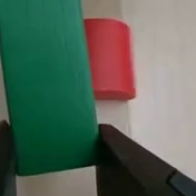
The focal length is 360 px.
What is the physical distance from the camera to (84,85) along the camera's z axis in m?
0.096

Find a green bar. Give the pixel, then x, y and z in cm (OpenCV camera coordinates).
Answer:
(41,41), at (-1.5, -1.5, 9.3)

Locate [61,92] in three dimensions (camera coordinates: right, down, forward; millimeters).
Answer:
(-10, -1, 95)

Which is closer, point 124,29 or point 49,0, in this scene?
point 49,0

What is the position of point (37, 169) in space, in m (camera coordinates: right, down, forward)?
(-0.016, 0.019, 0.094)

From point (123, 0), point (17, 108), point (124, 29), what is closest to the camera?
point (17, 108)

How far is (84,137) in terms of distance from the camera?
0.318 feet

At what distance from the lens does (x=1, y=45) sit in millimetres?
91

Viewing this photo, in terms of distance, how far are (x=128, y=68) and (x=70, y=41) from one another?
59mm

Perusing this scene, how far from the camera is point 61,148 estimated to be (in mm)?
95

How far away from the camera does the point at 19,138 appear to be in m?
0.093

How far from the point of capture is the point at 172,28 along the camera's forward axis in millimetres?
181

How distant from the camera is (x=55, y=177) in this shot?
147 millimetres

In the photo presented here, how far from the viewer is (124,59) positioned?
14.9 centimetres

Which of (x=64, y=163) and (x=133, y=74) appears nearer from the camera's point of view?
(x=64, y=163)

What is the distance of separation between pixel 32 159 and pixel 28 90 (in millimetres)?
18

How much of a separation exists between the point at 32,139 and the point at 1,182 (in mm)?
26

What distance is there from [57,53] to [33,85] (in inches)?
0.40
